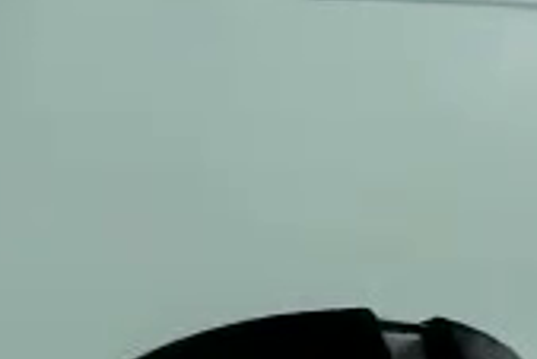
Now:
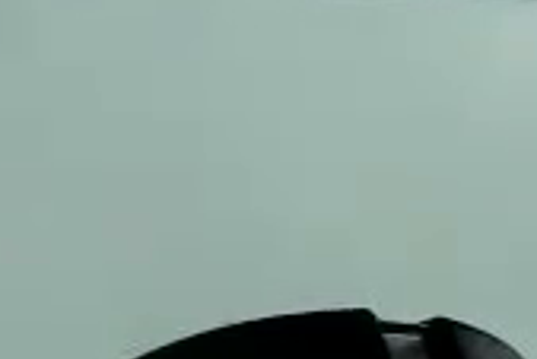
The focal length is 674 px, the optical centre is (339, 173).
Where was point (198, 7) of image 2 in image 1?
[200, 16]
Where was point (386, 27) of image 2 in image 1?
[387, 36]
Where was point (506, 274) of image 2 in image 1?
[507, 282]
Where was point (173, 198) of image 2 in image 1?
[174, 205]
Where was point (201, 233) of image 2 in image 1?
[203, 240]
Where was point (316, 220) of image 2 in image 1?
[317, 228]
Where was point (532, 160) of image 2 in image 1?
[532, 169]
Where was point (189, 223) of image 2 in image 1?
[190, 230]
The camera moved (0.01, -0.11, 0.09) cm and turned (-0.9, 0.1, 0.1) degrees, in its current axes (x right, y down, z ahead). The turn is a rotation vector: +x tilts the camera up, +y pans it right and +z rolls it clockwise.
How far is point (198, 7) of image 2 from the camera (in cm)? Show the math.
Same point in image 1: (200, 16)
Lens distortion: too large to triangulate
Depth by eye ≈ 37.8 cm
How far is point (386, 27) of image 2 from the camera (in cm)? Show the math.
Same point in image 1: (387, 36)
Lens distortion: small
Corrected for the turn = (387, 36) rotated by (0.9, -0.1, -0.1) degrees = (386, 25)
Parallax in y = 25 − 27 = -2 px, too small to triangulate
Depth by eye ≈ 38.2 cm
